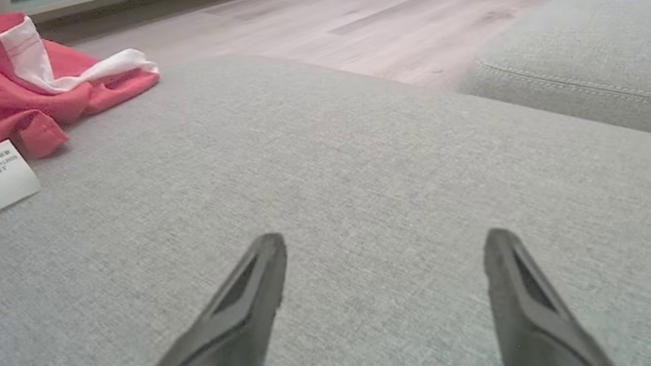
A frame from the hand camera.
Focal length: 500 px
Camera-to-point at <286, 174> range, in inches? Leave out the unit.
10.4
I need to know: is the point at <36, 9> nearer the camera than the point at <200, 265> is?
No.
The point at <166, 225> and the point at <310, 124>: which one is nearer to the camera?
point at <166, 225>
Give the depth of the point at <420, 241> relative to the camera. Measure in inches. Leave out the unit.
8.0
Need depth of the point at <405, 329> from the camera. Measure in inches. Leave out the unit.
6.5
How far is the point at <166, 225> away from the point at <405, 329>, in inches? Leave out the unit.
5.1
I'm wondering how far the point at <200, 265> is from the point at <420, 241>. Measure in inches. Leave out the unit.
3.6
